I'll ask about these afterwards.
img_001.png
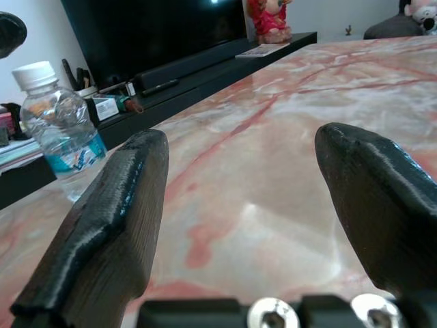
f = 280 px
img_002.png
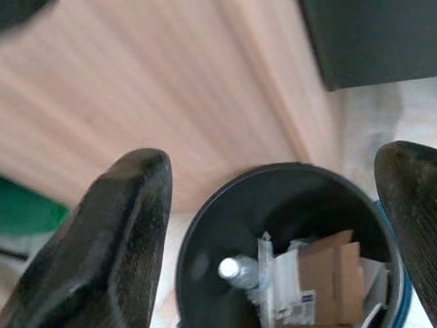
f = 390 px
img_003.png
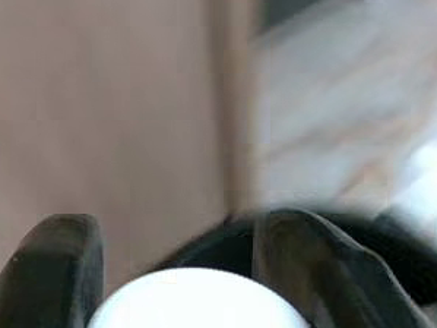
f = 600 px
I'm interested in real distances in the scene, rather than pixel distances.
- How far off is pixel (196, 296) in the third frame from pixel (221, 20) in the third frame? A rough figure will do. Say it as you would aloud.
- one hundred ninety-seven millimetres
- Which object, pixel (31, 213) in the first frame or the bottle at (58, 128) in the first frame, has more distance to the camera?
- pixel (31, 213) in the first frame
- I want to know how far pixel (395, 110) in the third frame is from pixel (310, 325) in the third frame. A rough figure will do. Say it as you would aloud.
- eight hundred twenty-two millimetres
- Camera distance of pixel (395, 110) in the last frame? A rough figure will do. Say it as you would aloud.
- eight hundred fifty-eight millimetres
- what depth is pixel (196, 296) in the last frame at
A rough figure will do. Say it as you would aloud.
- seventy-five millimetres
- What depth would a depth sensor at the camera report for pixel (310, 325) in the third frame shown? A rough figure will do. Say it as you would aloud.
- seventy-three millimetres
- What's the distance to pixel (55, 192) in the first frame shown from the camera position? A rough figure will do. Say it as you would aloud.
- three hundred twenty-five millimetres
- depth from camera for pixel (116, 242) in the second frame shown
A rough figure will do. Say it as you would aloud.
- sixty-two millimetres
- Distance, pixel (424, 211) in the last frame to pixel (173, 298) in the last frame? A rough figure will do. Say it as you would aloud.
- seven hundred sixty-eight millimetres
